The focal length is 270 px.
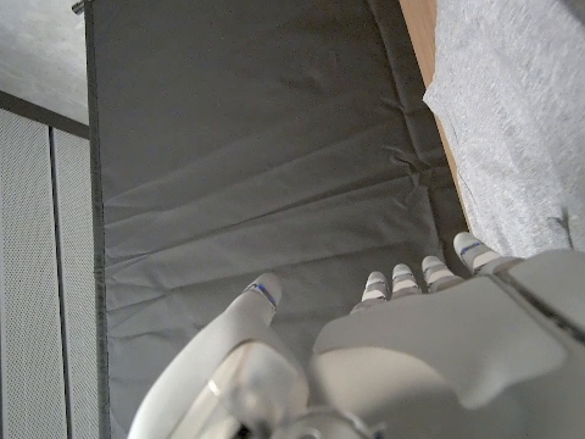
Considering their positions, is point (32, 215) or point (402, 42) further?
point (32, 215)

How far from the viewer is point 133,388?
62.6 centimetres

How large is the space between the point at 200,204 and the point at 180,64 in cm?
33.5

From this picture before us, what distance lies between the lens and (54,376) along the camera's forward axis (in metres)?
1.14

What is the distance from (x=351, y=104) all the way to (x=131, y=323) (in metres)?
0.65

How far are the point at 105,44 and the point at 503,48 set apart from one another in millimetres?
977

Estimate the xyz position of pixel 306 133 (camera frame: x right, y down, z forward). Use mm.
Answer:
(32, -161, 561)

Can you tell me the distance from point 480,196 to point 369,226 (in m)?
0.21

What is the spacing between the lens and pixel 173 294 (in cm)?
62.3

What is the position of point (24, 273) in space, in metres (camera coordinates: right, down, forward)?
(-1.025, 0.198, 1.176)

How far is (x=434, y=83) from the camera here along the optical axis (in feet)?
1.27

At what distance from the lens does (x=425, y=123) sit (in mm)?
479

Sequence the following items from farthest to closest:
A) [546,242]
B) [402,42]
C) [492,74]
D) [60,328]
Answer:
[60,328]
[402,42]
[492,74]
[546,242]

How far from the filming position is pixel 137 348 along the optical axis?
0.64 metres

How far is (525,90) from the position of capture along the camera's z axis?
16.6 centimetres

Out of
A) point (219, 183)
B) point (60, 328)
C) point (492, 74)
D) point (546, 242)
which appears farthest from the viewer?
point (60, 328)

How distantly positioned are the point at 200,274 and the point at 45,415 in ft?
3.40

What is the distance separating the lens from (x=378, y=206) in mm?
490

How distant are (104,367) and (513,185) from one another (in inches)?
32.77

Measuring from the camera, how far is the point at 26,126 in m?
1.35

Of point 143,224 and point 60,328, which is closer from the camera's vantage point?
point 143,224

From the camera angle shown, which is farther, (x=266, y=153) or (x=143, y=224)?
(x=143, y=224)

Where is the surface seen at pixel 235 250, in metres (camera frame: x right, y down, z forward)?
(-0.116, 0.061, 0.584)
